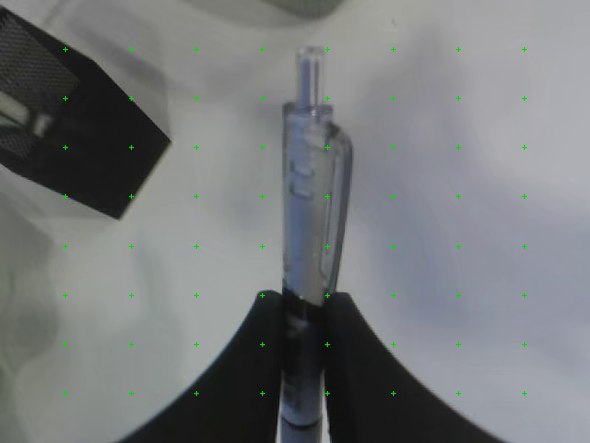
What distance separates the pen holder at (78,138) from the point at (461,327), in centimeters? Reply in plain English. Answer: In the real scene, the pen holder at (78,138) and the point at (461,327) are separated by 25.9 cm, point to point.
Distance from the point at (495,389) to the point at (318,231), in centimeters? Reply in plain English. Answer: Between the point at (318,231) and the point at (495,389), the distance is 24.7 cm.
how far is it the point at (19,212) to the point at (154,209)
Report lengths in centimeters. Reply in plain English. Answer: The actual distance between the point at (19,212) and the point at (154,209) is close to 10.6 cm.
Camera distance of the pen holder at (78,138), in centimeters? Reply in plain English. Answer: In this image, the depth of the pen holder at (78,138) is roughly 25.0 cm.
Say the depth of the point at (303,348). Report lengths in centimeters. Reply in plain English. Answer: The distance from the camera to the point at (303,348) comes out to 11.1 cm.
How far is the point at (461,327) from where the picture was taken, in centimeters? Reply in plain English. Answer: From where the picture was taken, the point at (461,327) is about 29.9 cm away.
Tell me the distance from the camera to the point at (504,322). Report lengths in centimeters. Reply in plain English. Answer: Measured from the camera, the point at (504,322) is 29.7 cm away.
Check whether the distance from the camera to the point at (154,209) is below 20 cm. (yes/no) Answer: no
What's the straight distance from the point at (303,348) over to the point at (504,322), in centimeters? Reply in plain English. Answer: distance from the point at (303,348) to the point at (504,322) is roughly 23.3 cm
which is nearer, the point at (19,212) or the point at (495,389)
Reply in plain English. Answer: Comparing how far the point at (19,212) and the point at (495,389) are from the camera, the nearer is the point at (495,389).
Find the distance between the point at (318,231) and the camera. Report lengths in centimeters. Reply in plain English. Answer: The estimated depth of the point at (318,231) from the camera is 10.1 cm.
